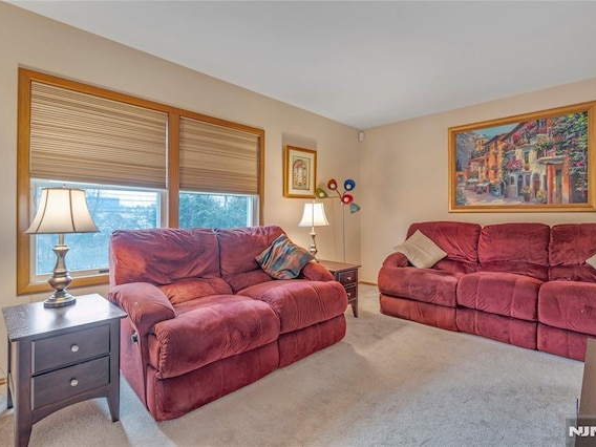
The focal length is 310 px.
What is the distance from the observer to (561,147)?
3269 millimetres

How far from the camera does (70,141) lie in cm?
229

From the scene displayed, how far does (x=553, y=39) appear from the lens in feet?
7.94

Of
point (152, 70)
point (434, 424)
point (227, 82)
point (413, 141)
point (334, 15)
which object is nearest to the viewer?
point (434, 424)

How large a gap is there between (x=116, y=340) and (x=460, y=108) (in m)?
4.30

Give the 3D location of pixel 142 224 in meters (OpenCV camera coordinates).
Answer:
(-1.37, 0.00, 2.77)

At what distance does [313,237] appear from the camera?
3743 millimetres

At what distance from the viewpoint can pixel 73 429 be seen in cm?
162

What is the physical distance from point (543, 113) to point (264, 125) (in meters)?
2.99

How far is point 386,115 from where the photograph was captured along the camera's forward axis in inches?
168

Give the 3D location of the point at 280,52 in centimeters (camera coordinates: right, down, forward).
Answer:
(-14, -142, 262)

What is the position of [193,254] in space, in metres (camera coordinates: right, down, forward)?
(-0.85, 0.25, 2.55)

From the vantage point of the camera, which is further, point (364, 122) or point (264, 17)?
point (364, 122)

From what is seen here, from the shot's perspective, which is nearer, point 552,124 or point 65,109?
point 65,109

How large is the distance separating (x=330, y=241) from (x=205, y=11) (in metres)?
3.08

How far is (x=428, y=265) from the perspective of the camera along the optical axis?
3.50 meters

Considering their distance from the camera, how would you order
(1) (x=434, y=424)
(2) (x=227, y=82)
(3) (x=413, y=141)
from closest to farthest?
(1) (x=434, y=424) < (2) (x=227, y=82) < (3) (x=413, y=141)

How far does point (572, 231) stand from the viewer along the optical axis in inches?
117

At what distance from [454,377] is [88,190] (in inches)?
119

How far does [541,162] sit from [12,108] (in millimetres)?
4685

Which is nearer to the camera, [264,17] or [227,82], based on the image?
[264,17]

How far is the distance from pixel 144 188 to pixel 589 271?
156 inches

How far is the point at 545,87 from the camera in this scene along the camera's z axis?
332cm
